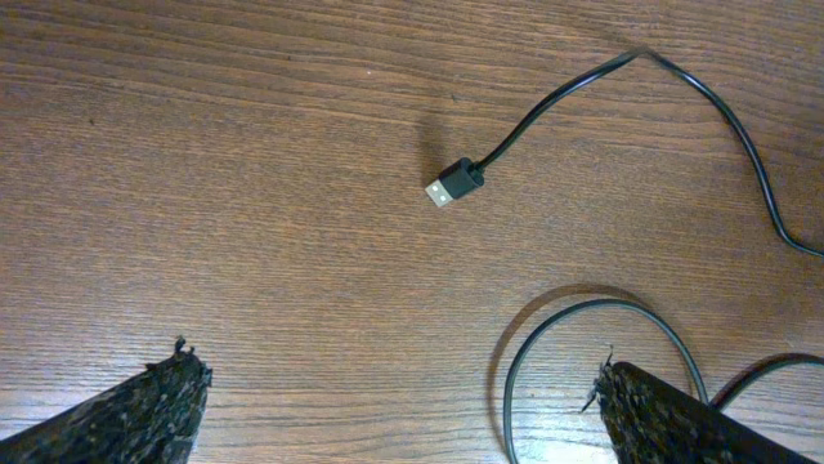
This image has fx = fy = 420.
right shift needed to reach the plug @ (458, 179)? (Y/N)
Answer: Y
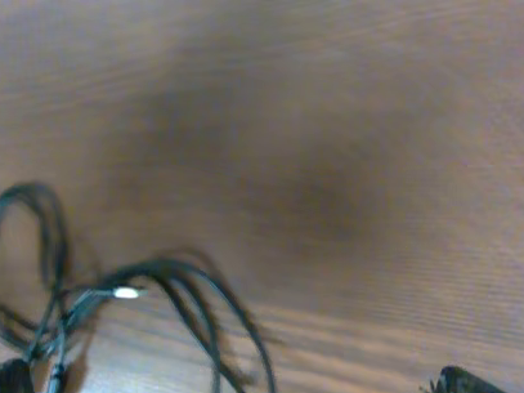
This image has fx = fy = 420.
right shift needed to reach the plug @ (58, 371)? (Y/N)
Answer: N
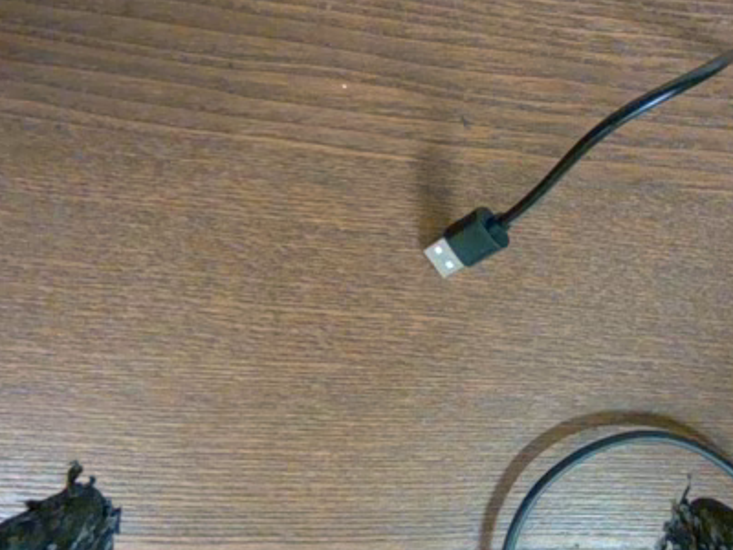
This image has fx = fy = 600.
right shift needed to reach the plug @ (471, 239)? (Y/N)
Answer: Y
